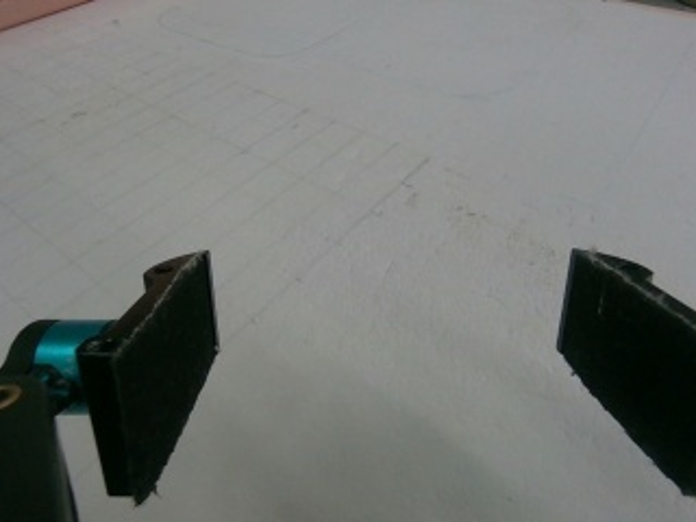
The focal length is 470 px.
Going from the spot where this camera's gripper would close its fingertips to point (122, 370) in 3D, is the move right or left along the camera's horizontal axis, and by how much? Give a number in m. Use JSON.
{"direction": "left", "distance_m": 0.038}

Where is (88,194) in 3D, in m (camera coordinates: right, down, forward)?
(-0.118, -0.030, 0.211)

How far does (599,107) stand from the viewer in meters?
0.258

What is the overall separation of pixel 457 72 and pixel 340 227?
15.4 cm

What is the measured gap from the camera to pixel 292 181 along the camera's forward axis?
0.216 meters

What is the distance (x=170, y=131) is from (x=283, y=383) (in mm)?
165

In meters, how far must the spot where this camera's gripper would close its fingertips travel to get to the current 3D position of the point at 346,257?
0.071

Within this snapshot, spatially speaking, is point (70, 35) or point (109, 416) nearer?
point (109, 416)

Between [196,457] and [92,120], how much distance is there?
0.681ft

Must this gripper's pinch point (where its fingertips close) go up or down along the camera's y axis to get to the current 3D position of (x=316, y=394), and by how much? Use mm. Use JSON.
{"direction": "down", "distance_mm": 34}

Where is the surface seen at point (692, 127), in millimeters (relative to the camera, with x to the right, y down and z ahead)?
(177, -69, 245)

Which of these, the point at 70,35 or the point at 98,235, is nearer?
the point at 98,235

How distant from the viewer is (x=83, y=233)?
194mm

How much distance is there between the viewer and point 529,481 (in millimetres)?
126

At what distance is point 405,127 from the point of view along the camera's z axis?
0.247 metres

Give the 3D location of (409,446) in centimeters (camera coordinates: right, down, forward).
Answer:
(1.7, 5.2, 13.3)

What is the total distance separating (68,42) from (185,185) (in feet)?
0.698

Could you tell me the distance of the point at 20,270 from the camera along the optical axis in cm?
18.0

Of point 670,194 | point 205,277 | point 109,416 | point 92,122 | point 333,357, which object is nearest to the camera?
point 109,416

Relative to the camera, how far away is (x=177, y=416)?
3.20 inches

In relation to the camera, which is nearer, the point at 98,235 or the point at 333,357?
the point at 333,357

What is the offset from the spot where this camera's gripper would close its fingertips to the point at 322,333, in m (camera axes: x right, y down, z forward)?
(-0.015, 0.018, 0.046)

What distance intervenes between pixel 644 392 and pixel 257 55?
0.992ft

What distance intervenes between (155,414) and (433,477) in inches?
3.27

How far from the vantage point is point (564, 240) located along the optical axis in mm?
189

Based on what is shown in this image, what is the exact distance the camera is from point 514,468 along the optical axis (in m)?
0.129

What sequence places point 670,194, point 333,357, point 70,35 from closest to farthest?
point 333,357, point 670,194, point 70,35
